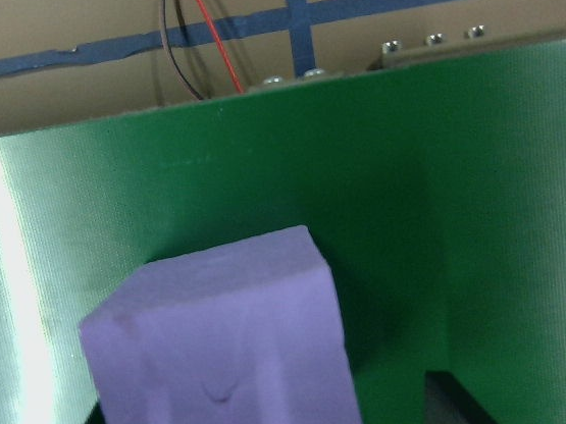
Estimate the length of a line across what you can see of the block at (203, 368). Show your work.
Real span ≈ 6.2 cm
Edges: (98, 391), (343, 339)
Span in pixels = √((343 - 98)² + (391 - 339)²) = 250 px
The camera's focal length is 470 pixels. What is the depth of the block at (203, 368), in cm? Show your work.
Distance from the camera = focal length · real span / span in pixels = 470 · 6.2 / 250 = 11.7 cm
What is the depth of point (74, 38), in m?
0.227
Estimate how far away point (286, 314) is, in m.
0.113
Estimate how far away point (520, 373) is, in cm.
16.1
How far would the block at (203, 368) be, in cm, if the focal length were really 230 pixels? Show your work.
Distance from the camera = focal length · real span / span in pixels = 230 · 6.2 / 250 = 5.7 cm
